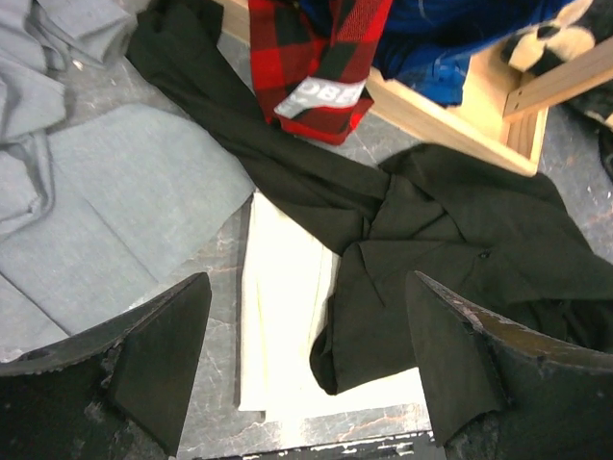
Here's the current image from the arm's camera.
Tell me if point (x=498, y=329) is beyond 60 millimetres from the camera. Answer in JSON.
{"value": true}
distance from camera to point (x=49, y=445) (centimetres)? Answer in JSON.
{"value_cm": 6.1}
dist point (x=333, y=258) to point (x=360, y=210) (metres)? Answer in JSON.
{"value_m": 0.059}
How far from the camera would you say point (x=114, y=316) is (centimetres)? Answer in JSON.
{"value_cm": 34.1}
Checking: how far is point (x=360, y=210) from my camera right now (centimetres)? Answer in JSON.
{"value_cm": 39.9}
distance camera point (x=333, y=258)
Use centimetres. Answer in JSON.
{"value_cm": 39.7}
